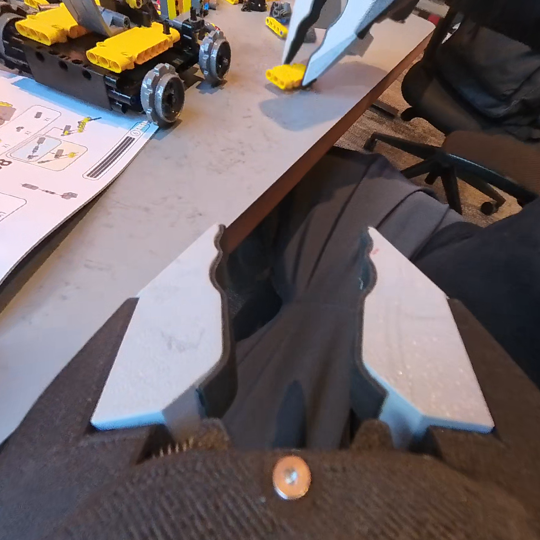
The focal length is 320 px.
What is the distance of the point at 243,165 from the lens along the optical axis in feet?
0.743

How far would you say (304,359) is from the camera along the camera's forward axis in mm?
233

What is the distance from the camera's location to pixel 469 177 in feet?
4.019

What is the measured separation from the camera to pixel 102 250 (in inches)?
6.69

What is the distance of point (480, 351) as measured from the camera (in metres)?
0.072

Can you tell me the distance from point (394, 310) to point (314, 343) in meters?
0.163

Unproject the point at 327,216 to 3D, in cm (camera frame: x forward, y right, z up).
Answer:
(33.2, 6.3, 5.8)

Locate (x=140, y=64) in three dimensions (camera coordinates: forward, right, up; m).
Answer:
(0.234, -0.093, 0.151)

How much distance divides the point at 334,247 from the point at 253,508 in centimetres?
27.6

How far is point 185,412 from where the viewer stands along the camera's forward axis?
68 millimetres

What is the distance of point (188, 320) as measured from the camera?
86 millimetres

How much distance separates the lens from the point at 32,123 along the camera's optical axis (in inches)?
8.35

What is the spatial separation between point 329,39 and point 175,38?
0.424 feet

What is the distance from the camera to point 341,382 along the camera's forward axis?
228 mm

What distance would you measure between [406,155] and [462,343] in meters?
1.621

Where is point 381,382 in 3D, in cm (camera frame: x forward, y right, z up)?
(6.8, 2.5, -2.4)
